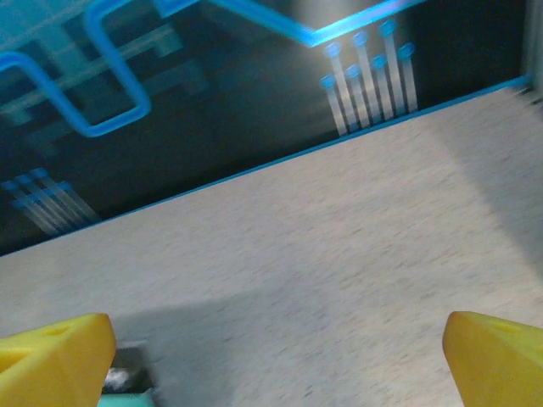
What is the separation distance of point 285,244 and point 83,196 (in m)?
0.440

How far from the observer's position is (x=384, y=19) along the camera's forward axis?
430mm

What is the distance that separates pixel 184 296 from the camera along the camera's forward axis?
1.342ft

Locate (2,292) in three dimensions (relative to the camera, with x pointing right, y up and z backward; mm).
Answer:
(-485, -155, -591)

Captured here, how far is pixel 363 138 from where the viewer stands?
0.497m

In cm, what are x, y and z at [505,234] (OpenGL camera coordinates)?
(21.7, -2.6, -30.6)

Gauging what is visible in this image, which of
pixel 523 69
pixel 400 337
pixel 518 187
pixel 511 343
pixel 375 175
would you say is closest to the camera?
pixel 511 343

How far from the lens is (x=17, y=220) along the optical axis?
0.667 m

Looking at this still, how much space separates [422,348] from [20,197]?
714 millimetres

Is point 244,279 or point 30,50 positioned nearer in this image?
point 244,279

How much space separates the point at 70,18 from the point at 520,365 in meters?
0.553

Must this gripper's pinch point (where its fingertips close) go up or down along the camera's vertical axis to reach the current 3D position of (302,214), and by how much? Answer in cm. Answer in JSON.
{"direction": "up", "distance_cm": 2.5}

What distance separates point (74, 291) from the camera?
20.01 inches

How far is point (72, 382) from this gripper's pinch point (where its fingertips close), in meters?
0.051

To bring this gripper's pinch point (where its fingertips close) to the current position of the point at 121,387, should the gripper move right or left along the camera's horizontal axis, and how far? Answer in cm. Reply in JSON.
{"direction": "left", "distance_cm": 11.4}

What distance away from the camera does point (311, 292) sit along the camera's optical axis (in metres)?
0.344

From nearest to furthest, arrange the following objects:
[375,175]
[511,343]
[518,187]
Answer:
[511,343] → [518,187] → [375,175]

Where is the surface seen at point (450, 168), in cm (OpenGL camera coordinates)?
(21.0, 4.6, -39.0)

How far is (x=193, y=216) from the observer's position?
0.526m

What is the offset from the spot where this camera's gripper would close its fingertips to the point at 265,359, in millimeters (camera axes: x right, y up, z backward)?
(-9, -109, -218)

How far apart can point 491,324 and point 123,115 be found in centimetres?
55.3

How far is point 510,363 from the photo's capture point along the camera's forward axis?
0.068 metres

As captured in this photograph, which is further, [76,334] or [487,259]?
[487,259]

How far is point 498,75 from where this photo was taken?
47.3cm

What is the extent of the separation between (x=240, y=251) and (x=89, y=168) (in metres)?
0.347

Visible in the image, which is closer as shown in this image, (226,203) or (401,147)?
(401,147)

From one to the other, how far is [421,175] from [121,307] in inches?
16.52
